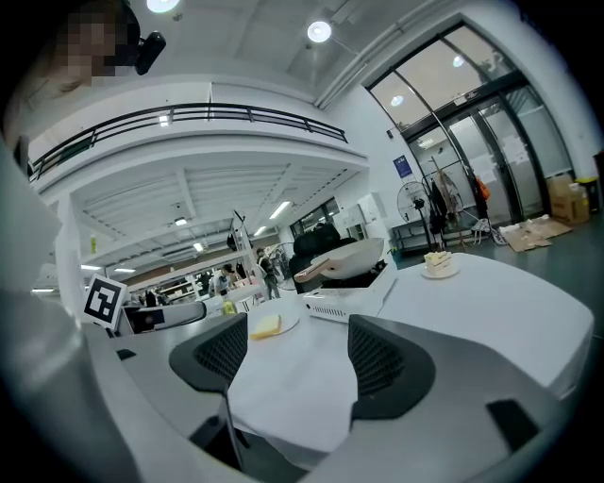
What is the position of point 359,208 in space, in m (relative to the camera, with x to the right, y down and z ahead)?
(1.473, -0.903, 3.261)

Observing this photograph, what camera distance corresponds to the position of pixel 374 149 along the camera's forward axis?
2.883 m

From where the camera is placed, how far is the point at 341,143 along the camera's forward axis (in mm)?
2614

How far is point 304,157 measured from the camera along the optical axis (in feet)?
6.953

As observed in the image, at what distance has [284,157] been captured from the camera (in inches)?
77.14

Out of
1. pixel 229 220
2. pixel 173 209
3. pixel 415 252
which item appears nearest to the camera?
pixel 229 220

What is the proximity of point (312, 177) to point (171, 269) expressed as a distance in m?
5.684

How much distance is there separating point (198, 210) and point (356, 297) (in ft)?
11.570

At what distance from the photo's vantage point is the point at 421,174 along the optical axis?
2.258 meters

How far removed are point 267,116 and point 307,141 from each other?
95.0 centimetres

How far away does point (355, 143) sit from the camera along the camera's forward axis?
10.485 ft

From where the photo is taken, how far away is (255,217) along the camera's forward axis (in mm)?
4314

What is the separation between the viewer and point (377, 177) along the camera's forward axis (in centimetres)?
305.0

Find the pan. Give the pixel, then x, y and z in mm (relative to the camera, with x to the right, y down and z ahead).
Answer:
(350, 257), at (153, 33, 404)

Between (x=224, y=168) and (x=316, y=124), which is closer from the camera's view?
(x=224, y=168)

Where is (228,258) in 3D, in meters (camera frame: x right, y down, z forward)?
(-0.703, 0.131, 1.358)

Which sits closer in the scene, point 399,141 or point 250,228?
point 399,141

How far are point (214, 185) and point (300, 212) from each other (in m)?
3.118
